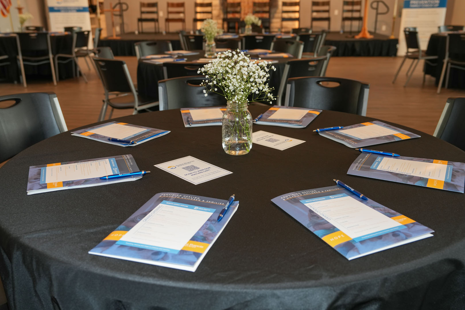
Q1. Using depth, how far is the glass mason jar vase @ <236, 129> from the blue and orange brochure cover @ <339, 235>? No need to be exact.
A1. Approximately 0.6 metres.

Q2. What's the range from the camera to the glass mason jar vase @ <236, 129>? No need to be exact.
A2. Looks like 1.7 metres.

Q3. From the camera, how far is the white qr code card @ <192, 170>? No need to be exact.
A3. That's 1.6 metres.

Q4. Is it the case that the blue and orange brochure cover @ <339, 235> is closer to the camera than the blue pen @ <124, 175>?
A4. Yes

Q5. Between the spot at pixel <196, 239> and the white qr code card @ <192, 170>, how far is it? No need to be exact.
A5. Estimated: 0.4 metres.

Q6. Guess how far the spot at pixel <196, 239> is from the lens. No need to be exact.
A6. The depth is 1.3 metres.

Q7. What depth does the camera see the spot at pixel <64, 181> at? No need to be exact.
A7. About 1.5 metres from the camera.

Q8. Estimate the distance from the camera to the spot at pixel <52, 187>. No need to be exact.
A8. Approximately 1.5 metres.

